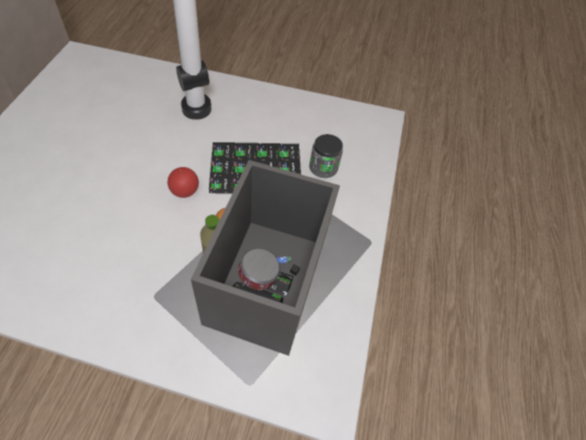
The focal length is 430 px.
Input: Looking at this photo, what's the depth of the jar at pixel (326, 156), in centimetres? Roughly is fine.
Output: 112 cm
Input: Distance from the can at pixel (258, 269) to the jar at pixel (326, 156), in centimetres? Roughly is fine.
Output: 39 cm
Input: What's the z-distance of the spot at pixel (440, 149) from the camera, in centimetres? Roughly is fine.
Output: 219 cm
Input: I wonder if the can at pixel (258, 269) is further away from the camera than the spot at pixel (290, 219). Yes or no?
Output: No
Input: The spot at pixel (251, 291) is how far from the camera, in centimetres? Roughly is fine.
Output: 90 cm
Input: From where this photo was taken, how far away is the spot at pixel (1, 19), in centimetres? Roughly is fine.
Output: 149 cm
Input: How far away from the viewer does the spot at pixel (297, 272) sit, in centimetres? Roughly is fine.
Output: 100 cm
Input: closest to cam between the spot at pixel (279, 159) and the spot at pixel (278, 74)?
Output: The spot at pixel (279, 159)
